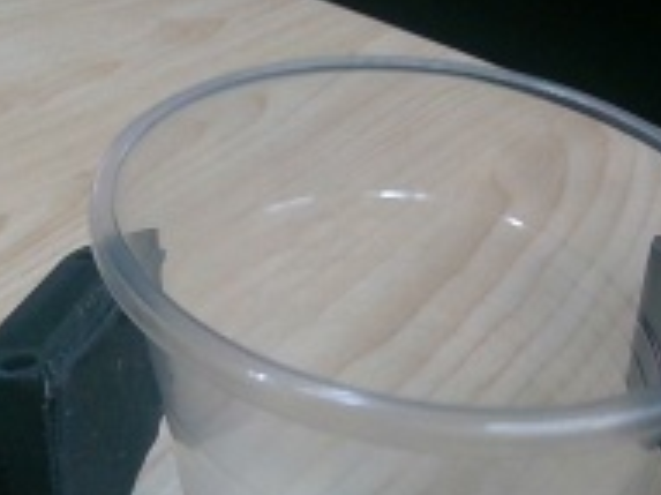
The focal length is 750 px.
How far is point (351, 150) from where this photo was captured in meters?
0.113

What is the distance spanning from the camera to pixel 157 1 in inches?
14.48

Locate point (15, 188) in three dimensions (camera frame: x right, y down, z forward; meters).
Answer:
(-0.098, -0.018, 0.234)

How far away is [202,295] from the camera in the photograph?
102 millimetres

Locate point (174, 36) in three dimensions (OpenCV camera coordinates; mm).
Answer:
(-70, -94, 338)

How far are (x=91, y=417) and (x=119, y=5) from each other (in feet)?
1.063

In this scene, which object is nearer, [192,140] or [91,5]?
[192,140]

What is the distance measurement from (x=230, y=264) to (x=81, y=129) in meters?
0.183

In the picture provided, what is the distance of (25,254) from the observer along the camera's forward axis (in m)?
0.210

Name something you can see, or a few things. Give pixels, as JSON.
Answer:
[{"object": "clear plastic cup", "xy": [413, 420]}]

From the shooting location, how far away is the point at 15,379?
0.067m

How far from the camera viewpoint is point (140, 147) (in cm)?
8.7

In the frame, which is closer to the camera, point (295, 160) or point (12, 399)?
point (12, 399)

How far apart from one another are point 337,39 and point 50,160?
16.0cm

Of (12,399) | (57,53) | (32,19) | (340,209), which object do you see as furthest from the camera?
(32,19)

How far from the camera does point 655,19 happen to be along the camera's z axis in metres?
0.635

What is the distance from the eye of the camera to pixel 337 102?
0.109 meters
